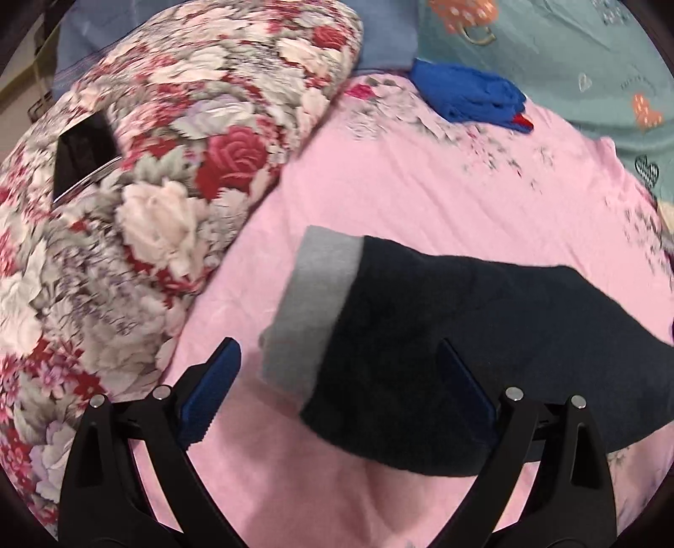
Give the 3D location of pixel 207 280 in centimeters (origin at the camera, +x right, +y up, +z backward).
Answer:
(-10.2, -0.9, -18.6)

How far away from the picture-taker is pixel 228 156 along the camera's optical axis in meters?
0.173

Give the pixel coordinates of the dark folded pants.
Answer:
(485, 337)

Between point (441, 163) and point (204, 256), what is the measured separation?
26.9 centimetres

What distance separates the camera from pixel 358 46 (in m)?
0.326

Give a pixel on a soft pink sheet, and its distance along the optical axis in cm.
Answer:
[421, 190], 25.1 cm

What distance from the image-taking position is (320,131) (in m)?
0.301

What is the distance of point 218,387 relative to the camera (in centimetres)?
8.7

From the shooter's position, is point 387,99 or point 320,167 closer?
point 320,167

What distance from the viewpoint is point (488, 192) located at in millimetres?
255

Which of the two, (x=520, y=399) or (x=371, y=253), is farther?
(x=371, y=253)

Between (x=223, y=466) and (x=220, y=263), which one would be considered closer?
(x=223, y=466)

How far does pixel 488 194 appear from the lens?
25.2cm

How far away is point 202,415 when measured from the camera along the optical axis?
0.071 metres

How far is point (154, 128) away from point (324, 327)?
19.0cm

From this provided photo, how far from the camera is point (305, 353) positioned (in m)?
0.132

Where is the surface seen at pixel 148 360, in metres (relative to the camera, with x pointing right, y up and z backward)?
(-0.120, -0.058, -0.126)

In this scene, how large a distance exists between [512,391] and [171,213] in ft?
0.638

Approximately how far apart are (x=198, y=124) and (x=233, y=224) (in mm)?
89
